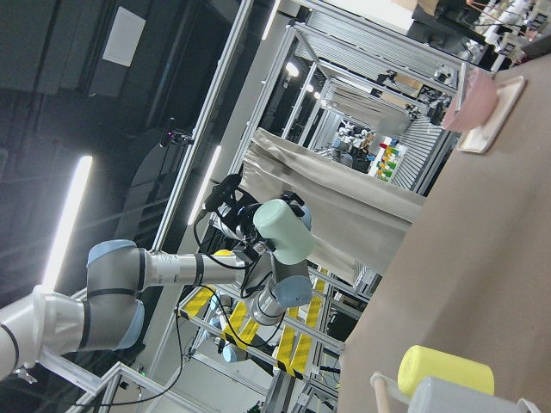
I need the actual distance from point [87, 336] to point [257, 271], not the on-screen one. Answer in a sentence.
My estimate is 41.7 centimeters.
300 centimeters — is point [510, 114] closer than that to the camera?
yes
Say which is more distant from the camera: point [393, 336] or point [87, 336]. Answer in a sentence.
It's point [393, 336].
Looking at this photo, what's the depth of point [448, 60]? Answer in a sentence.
It's 134.9 centimeters away.
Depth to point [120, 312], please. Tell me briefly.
Roughly 94.7 centimeters.
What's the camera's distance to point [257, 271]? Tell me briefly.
Depth: 84.7 centimeters.
